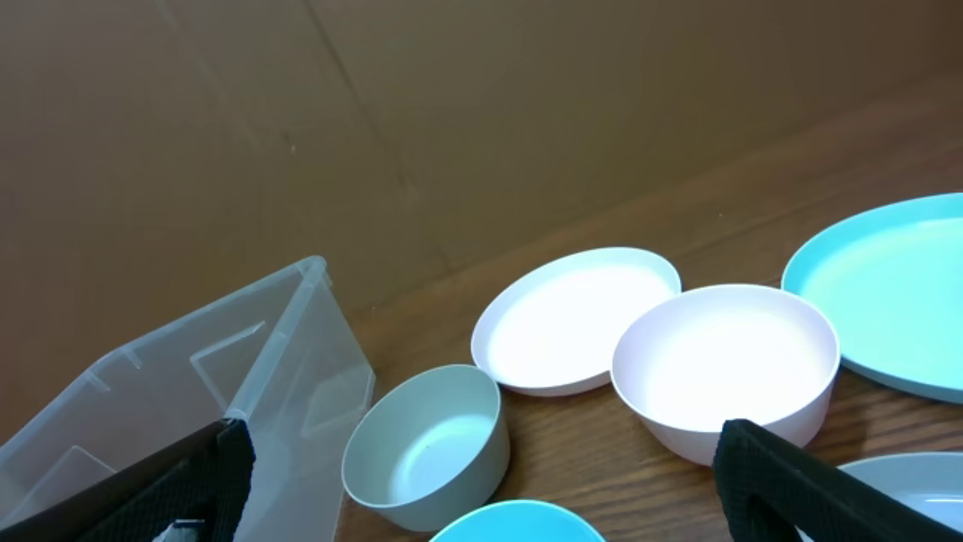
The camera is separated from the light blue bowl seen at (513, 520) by 244 millimetres.
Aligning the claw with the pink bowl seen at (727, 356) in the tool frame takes 161 millimetres right and 111 millimetres down.
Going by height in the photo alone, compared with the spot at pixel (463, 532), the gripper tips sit higher.
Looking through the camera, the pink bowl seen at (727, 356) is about 315 millimetres away.
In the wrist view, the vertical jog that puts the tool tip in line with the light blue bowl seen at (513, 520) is 145 millimetres down.
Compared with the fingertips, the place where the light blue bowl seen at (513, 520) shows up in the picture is lower.
